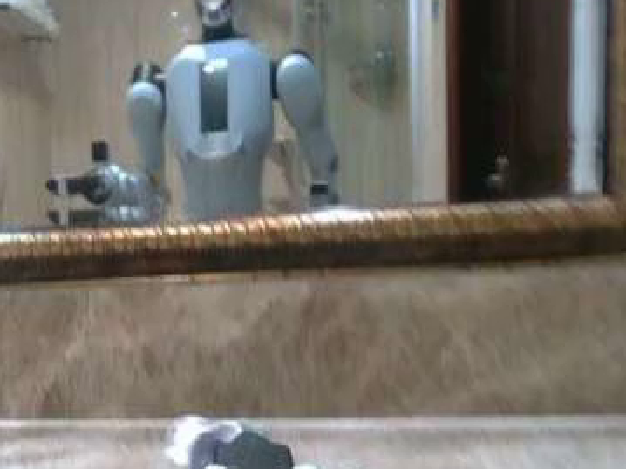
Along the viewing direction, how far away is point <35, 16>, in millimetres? 2481 mm.
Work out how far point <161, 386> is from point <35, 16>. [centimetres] 232.0 cm.
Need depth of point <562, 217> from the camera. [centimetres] 63.9 cm.
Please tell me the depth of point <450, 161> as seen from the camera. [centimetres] 171.9 cm.
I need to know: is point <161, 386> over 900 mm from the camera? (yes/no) No.
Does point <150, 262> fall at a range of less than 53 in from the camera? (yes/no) Yes.
